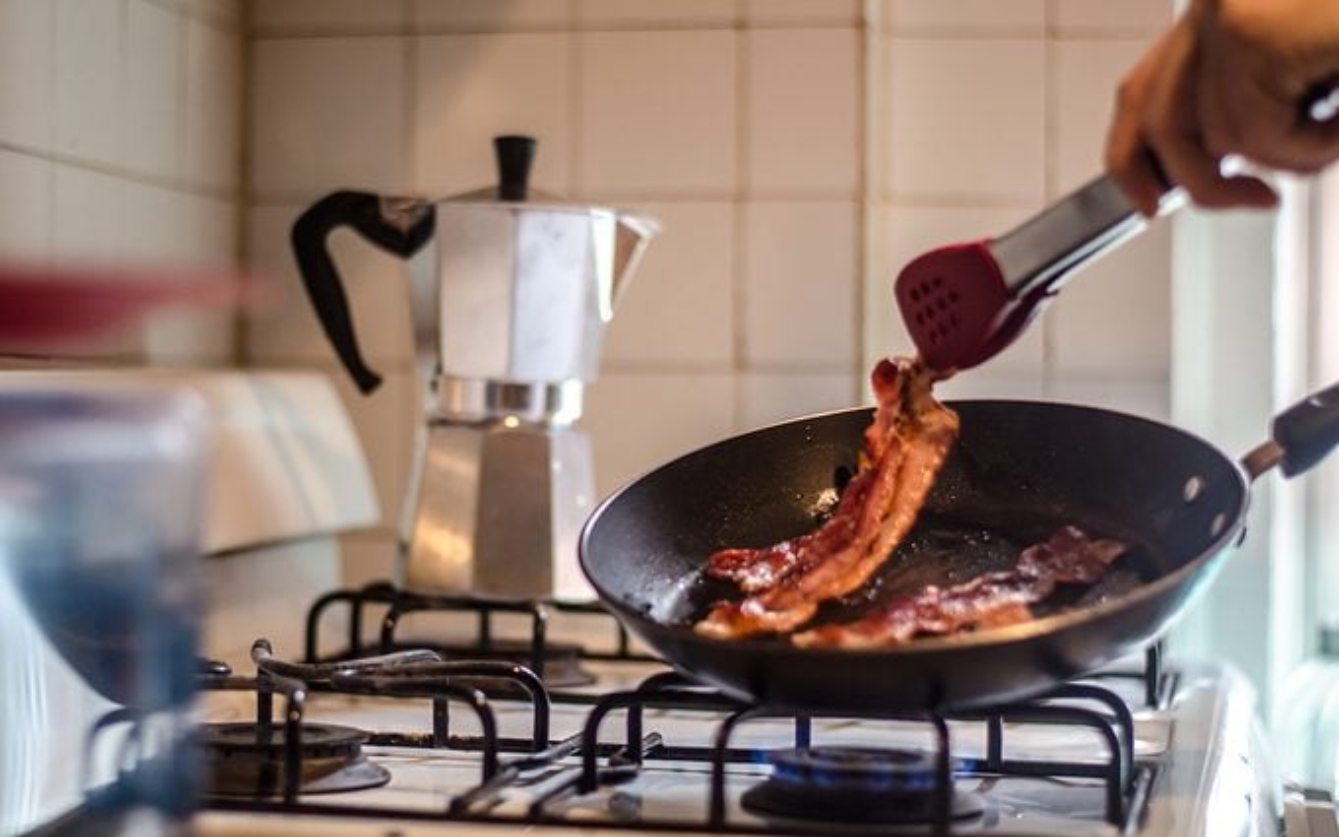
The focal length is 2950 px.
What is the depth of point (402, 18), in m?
1.647
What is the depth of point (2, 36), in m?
1.345
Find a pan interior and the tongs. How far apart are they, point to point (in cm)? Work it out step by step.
Pan interior: at (954, 526), depth ≈ 124.2 cm
Tongs: at (1011, 274), depth ≈ 116.8 cm
Gap in the image plane ≈ 10.4 cm
Depth gap = 124.2 − 116.8 = 7.4 cm
Total distance = √(gap in the image plane² + depth gap²) = √(10.4² + 7.4²) = 12.8 cm
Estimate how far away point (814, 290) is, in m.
1.614
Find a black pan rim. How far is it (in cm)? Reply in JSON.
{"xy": [979, 635], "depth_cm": 102.7}
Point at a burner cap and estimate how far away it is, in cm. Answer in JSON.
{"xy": [855, 786], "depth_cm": 103.3}
